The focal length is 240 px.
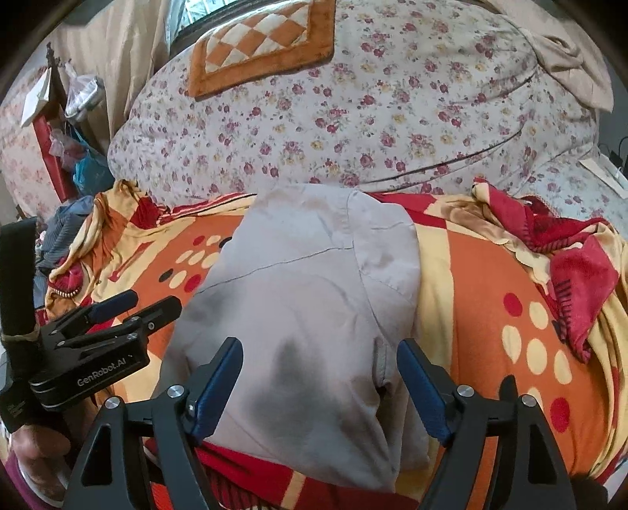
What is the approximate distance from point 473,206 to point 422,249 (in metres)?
0.20

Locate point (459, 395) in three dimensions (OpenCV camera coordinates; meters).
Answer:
(0.050, 0.041, 0.067)

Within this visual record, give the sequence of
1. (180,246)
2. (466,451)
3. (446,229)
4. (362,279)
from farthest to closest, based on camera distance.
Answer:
(180,246) > (446,229) > (362,279) > (466,451)

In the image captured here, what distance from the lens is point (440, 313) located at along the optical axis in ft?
0.70

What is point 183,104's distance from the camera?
19.04 inches

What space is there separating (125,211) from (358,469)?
0.79 meters

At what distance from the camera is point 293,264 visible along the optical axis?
0.699 feet

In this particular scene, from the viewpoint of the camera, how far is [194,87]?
436 mm

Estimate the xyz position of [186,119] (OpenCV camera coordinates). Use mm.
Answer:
(-370, -454, 510)

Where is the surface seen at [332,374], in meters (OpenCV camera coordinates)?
(0.010, 0.058, 0.139)

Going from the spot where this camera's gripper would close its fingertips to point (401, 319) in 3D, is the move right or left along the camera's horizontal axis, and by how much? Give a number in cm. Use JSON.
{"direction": "right", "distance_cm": 5.8}

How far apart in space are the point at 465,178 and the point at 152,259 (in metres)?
0.65

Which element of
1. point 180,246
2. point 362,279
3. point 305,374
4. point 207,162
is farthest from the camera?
point 207,162

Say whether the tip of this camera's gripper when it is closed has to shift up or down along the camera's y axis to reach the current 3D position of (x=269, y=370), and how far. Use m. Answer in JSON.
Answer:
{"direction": "down", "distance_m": 0.025}

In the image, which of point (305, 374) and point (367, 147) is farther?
point (367, 147)

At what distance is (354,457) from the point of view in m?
0.11

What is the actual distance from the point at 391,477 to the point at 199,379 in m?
0.12

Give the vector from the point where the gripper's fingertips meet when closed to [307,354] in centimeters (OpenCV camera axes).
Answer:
(-0.7, 1.3, 2.4)

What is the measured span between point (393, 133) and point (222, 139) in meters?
0.40

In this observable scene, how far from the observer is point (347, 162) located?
434 millimetres

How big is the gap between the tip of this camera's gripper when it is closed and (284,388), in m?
0.04

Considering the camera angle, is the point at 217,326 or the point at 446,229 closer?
the point at 217,326

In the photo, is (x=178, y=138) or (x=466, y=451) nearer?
(x=466, y=451)

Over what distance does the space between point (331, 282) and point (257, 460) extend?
16.8 cm

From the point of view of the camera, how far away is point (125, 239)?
0.53 metres

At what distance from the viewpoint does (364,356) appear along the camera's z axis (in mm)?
140

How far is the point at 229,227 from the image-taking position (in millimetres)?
450
